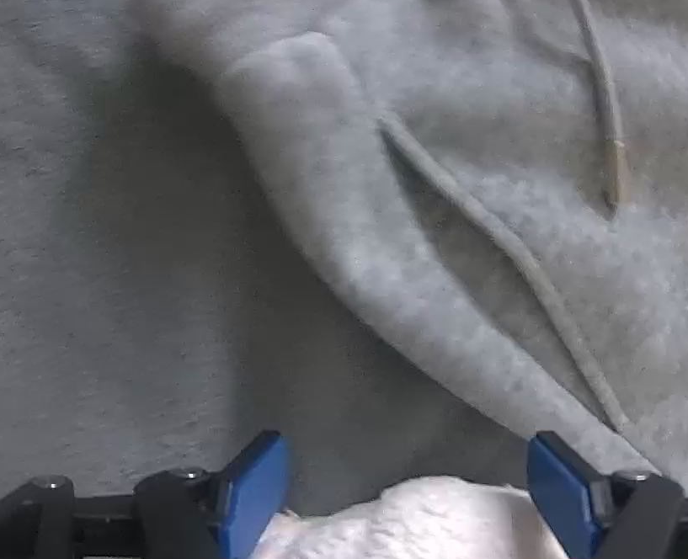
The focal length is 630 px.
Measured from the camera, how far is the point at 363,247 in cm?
19.5

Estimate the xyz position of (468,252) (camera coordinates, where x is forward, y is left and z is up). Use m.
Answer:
(0.197, -0.039, 0.009)

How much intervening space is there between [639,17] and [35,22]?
0.742 feet

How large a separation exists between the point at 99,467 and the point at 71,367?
0.03 m

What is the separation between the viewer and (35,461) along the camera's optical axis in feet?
0.60

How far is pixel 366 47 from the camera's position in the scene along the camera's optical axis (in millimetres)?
188

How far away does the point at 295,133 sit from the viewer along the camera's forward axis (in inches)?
7.54

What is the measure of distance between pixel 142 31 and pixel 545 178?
0.488 feet

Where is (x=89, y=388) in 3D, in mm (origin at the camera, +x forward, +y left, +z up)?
(189, 82, -34)

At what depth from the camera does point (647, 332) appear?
197 mm

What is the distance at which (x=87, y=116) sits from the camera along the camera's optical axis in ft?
0.66

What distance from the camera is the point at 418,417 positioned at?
20.0 centimetres

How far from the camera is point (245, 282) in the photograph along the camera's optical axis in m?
0.20

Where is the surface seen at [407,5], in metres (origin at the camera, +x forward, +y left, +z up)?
(0.193, -0.019, 0.090)

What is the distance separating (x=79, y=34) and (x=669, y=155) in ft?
0.71

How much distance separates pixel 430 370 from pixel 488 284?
3.3 cm

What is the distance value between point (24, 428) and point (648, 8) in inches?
10.58

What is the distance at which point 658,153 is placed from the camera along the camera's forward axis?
20.0 cm
